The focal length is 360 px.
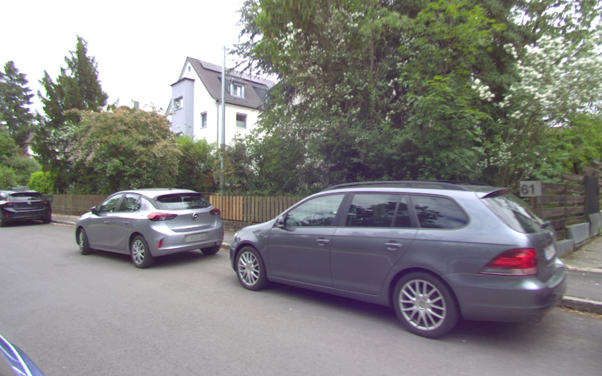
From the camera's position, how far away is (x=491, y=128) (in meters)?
9.26

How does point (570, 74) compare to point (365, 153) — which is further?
point (365, 153)

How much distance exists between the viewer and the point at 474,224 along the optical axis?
3.27 meters

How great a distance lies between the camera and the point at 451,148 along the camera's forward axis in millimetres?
7015

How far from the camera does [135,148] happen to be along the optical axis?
53.3ft

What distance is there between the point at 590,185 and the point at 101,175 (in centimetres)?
1791

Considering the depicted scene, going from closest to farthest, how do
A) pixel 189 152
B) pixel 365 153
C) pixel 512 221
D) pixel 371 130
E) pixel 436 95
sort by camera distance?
pixel 512 221, pixel 436 95, pixel 371 130, pixel 365 153, pixel 189 152

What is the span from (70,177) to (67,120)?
9.30 ft

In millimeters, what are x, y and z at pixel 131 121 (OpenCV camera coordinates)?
(-7700, -2960, 16811)

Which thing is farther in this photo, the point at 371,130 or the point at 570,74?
the point at 371,130

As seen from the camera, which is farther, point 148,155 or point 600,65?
point 148,155

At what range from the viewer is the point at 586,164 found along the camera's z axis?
756 cm

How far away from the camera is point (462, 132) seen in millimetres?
7411

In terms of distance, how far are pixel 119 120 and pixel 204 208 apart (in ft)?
39.5

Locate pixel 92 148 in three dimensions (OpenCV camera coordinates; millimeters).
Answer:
(-9136, -1708, 16238)

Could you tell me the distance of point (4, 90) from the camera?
6379cm

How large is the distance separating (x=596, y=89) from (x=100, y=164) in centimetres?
1662

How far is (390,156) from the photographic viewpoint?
25.6ft

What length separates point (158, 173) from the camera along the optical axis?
16.7 metres

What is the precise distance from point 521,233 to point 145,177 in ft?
50.6

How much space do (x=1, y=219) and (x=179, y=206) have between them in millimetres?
12352

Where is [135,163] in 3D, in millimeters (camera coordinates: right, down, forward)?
(-7088, -1010, 15889)

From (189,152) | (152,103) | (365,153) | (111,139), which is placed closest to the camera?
(365,153)
